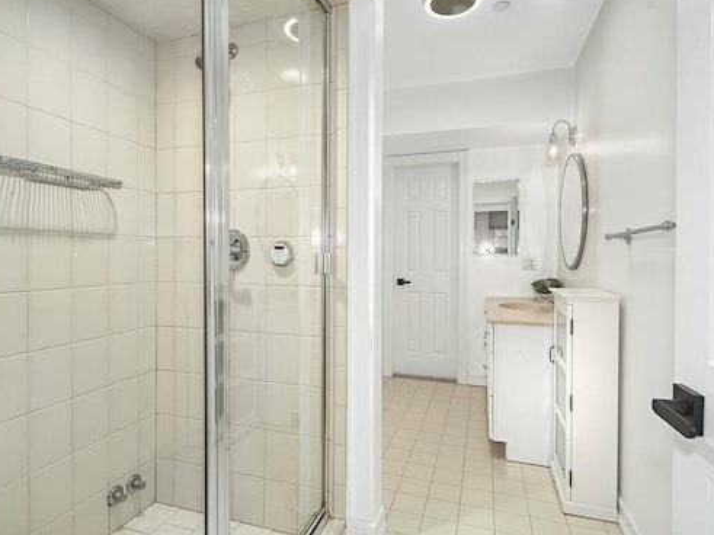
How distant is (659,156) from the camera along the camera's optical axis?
1434mm

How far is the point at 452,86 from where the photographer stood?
3082mm

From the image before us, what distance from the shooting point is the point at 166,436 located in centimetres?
131

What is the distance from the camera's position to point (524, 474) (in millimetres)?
2144

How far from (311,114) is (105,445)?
1.42 m

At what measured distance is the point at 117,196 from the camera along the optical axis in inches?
51.6

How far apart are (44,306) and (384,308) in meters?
3.15

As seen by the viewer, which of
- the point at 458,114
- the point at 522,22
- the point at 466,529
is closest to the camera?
the point at 466,529

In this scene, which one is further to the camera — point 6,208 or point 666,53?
point 666,53

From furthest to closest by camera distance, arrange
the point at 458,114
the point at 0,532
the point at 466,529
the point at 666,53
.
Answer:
the point at 458,114
the point at 466,529
the point at 666,53
the point at 0,532

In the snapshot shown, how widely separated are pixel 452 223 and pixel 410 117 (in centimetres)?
113

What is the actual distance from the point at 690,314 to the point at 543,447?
1.90 metres

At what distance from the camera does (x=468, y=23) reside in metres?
2.43

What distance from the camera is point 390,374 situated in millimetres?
3993

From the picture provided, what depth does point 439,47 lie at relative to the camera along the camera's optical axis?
8.76 ft

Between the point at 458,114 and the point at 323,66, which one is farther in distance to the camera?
the point at 458,114

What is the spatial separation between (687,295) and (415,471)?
1858 millimetres

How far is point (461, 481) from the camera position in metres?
2.05

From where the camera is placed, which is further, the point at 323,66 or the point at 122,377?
the point at 323,66

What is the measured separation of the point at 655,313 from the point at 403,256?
2640mm

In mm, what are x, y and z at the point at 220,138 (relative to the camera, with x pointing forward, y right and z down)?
(1034, -365, -343)

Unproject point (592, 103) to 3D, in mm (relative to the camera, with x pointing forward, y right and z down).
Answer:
(2357, 1431, -991)

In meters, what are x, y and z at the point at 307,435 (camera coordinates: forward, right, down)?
(1.55, -0.20, 0.69)
